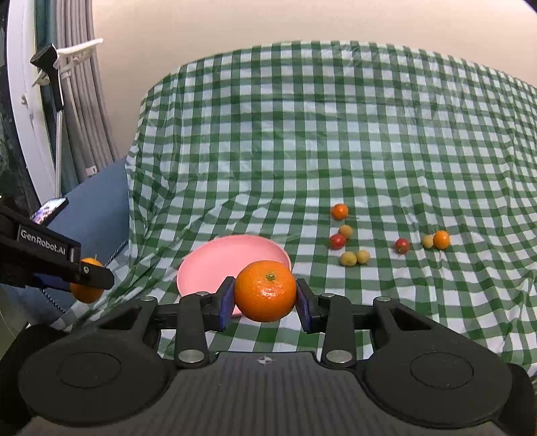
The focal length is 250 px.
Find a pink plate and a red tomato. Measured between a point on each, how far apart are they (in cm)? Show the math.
Pink plate: at (221, 258), depth ~ 47.7 cm
Red tomato: at (338, 241), depth ~ 46.8 cm
Difference in the image plane ~ 22.8 cm
Depth difference = 47.7 - 46.8 = 0.9 cm
Total distance = sqrt(difference in the image plane**2 + depth difference**2) = sqrt(22.8**2 + 0.9**2) = 22.8 cm
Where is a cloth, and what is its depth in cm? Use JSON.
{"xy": [252, 141], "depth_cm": 68.2}
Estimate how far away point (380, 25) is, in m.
0.593
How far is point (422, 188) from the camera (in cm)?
53.7
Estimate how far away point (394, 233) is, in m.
0.492
